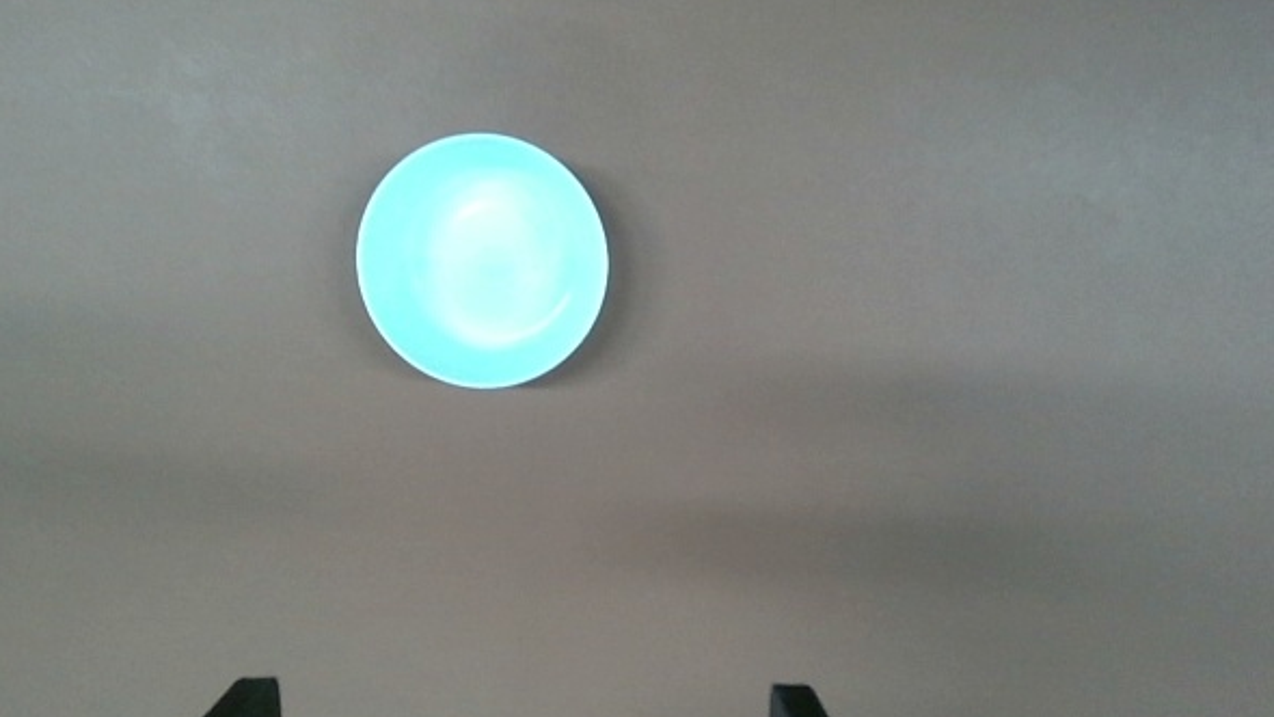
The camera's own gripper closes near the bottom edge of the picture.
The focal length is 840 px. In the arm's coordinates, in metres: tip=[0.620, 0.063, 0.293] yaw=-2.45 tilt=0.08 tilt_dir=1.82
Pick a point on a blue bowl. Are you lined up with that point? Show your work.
Blue bowl: pixel (480, 238)
Spot straight below the gripper: (580, 408)
Error right in the image ≈ -0.050 m
Error up in the image ≈ 0.091 m
Image right, in the arm's axes = (cos(yaw), sin(yaw)) = (cos(-2.45), sin(-2.45)) = (-0.770, -0.638)
Image up, in the arm's axes = (-sin(yaw), cos(yaw)) = (0.638, -0.770)
Move = error right × image right + error up × image up = -0.050 × (-0.770, -0.638) + 0.091 × (0.638, -0.770) = (0.097, -0.038) m
Target = tip + move = (0.620, 0.063) + (0.097, -0.038) = (0.717, 0.025) m
Distance to move = √(0.097² + (-0.038)²) = 0.104 m
Lined up (within 0.02 m)? 0.104 ≥ 0.02, so no
